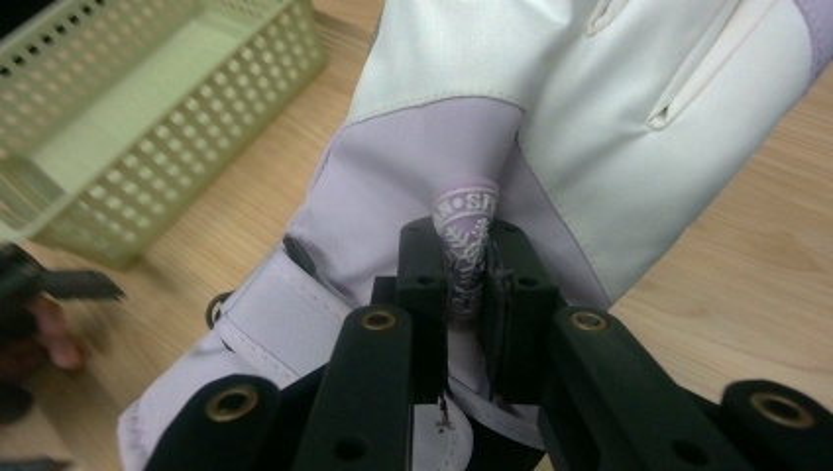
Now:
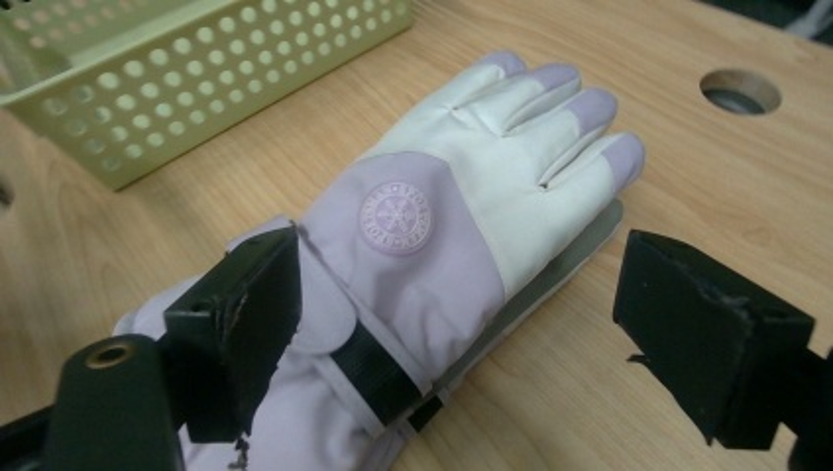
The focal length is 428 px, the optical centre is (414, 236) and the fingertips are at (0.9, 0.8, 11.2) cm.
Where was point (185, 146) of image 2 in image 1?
[169, 219]
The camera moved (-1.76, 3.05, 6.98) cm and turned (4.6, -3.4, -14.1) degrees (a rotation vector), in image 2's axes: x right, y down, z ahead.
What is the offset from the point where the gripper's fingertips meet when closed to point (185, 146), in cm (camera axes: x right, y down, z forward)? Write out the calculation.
Match in image 1: (169, 219)
Lens distortion: small
Without the rotation = (169, 219) rotated by (-4.6, 3.4, 14.1) degrees = (209, 199)
Shift in y = 199 - 146 = 53 px
Pixels from centre = 199 - 236 = -37 px
Depth = (focal length * move down - pixels from centre * move ahead) / shift = (428 * 3.05 - (-37) * 6.98) / 53 = (1305.4 - (-258.26)) / 53 = 1563.66 / 53 = 29.5 cm
Right of the camera ~ -15.9 cm
Down from the camera ~ -6.3 cm
From the fingertips = (right, down, depth) - fingertips = (-15.9, -6.3, 29.5) - (0.9, 0.8, 11.2) = (-16.8, -7.1, 18.3) cm
Between the fingers? no
